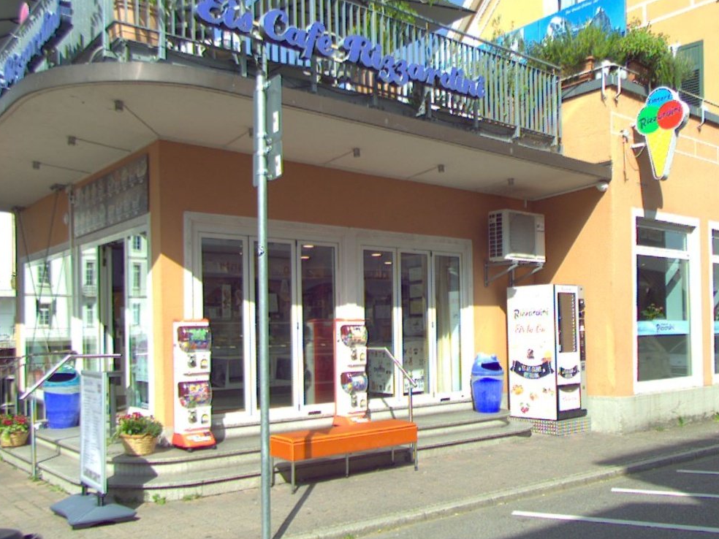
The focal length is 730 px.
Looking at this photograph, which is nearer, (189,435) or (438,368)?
(189,435)

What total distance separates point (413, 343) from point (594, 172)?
3410mm

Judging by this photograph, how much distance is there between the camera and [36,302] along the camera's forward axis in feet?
35.0

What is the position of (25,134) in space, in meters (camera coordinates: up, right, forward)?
(1.35, -3.48, 7.69)

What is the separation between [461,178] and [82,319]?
537 cm

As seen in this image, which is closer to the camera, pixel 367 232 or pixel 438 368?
pixel 367 232

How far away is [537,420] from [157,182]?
234 inches

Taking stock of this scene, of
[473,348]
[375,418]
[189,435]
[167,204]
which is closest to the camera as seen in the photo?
[189,435]

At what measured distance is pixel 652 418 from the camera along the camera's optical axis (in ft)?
34.0

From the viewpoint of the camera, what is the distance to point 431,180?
9.89 metres

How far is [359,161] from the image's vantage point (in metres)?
8.90

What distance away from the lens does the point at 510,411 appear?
9.64 meters

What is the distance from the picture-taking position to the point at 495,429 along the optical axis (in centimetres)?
918

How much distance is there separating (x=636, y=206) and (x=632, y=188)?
271 millimetres

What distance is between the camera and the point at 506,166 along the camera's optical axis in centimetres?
949

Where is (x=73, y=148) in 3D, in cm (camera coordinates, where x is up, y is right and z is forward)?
(128, -318, 820)

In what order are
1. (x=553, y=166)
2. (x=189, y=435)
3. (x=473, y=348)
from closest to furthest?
(x=189, y=435)
(x=553, y=166)
(x=473, y=348)

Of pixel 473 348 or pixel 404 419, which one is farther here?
pixel 473 348

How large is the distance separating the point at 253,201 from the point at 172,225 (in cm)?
100

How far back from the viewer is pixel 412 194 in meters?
9.65

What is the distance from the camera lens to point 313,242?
8607 millimetres

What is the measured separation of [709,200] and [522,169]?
424 cm

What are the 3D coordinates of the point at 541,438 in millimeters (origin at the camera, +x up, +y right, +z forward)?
(-2118, 2373, 9297)
